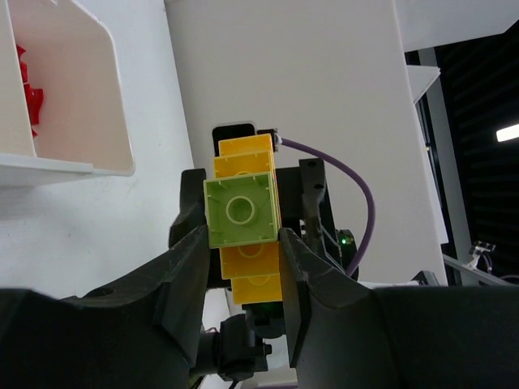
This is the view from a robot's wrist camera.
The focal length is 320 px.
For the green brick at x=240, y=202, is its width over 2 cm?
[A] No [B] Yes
B

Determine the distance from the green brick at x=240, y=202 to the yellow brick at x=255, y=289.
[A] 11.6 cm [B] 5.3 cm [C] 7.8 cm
B

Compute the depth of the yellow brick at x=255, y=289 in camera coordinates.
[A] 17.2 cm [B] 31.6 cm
A

